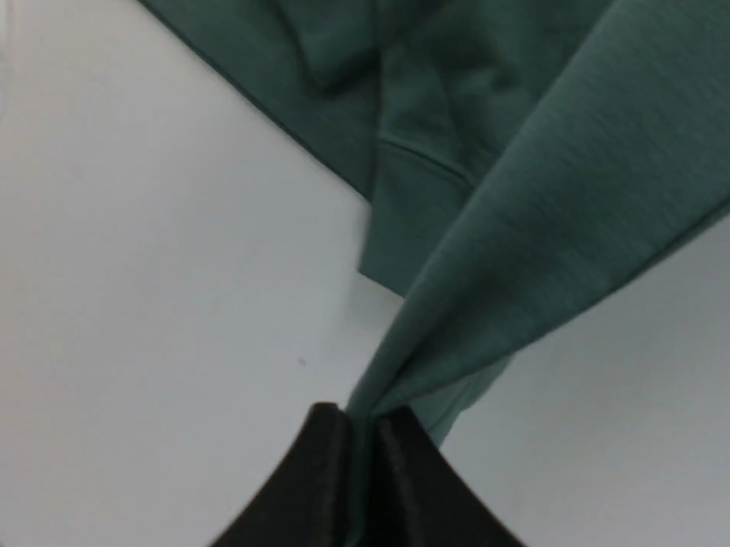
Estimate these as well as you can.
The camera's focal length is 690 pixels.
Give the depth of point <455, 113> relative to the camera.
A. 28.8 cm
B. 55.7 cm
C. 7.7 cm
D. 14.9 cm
A
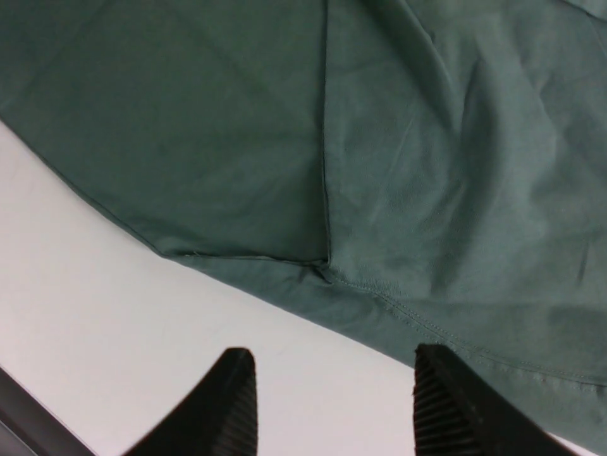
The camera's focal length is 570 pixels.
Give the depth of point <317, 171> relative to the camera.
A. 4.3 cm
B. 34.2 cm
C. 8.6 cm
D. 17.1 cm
B
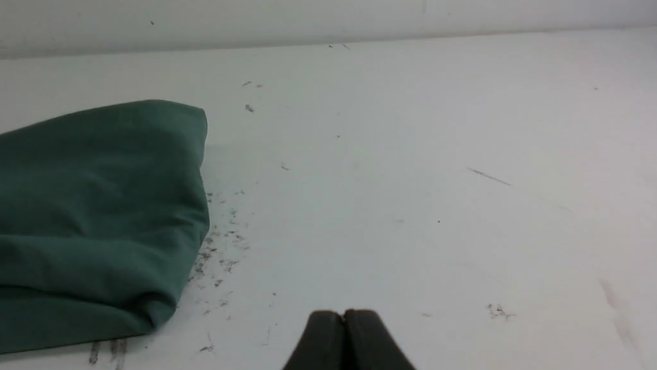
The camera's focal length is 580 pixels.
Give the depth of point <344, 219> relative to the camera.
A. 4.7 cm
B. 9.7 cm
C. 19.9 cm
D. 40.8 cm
D
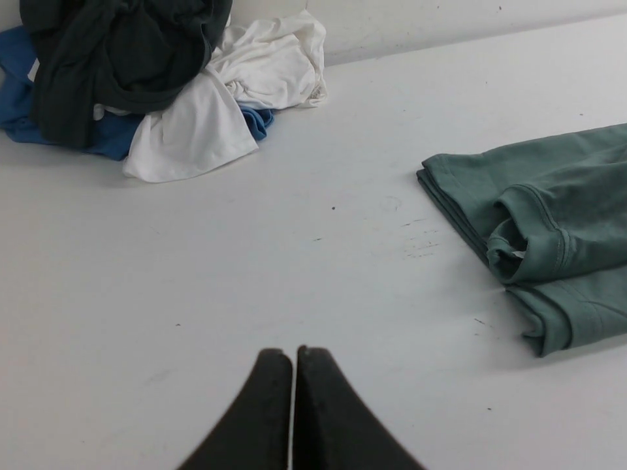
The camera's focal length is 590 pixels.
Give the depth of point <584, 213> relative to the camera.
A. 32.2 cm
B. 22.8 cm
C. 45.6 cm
C
